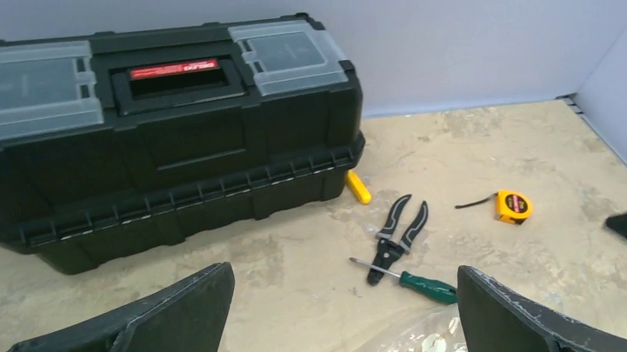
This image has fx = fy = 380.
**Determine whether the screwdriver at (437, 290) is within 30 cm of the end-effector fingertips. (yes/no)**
No.

